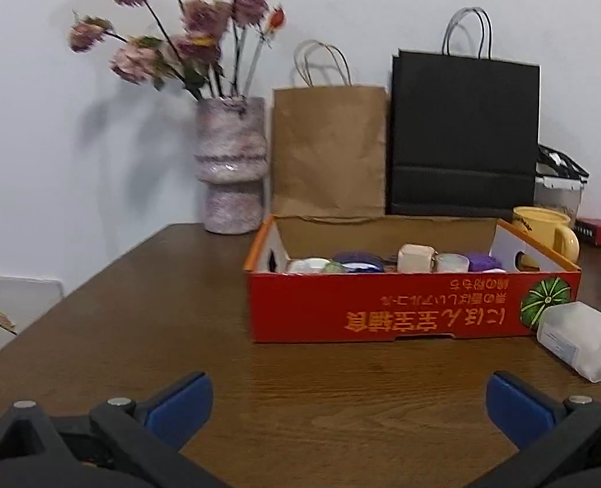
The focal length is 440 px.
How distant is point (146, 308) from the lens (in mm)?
473

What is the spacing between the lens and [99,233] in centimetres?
93.0

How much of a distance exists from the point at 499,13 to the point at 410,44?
0.198 metres

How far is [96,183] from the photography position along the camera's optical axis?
898mm

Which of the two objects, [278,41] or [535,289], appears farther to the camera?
[278,41]

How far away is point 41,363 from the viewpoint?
0.352 metres

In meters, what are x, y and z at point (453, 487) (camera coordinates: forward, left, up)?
(0.219, -0.088, -0.146)

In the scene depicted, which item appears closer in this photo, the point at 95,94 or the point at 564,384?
the point at 564,384

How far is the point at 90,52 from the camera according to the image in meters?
0.815

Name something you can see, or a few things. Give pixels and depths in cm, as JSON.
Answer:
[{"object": "flower vase", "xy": [230, 164], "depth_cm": 72.2}, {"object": "red cardboard box", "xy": [412, 307], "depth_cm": 37.9}, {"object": "black bag", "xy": [464, 133], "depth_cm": 67.2}, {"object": "brown paper bag", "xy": [329, 150], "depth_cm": 75.1}, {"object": "frosted plastic case", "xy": [585, 341], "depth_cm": 30.7}, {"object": "brown table", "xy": [131, 322], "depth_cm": 43.8}]

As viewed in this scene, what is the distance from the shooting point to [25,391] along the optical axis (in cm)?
30.9

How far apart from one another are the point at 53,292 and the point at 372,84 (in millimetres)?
897

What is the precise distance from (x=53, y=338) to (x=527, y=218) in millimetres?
639

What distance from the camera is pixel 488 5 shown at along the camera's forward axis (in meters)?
0.697

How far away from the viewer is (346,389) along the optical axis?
0.324m

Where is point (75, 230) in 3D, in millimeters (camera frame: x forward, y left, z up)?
(937, 537, 37)

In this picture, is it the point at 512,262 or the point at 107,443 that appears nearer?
the point at 107,443

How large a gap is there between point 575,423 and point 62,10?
111.1cm
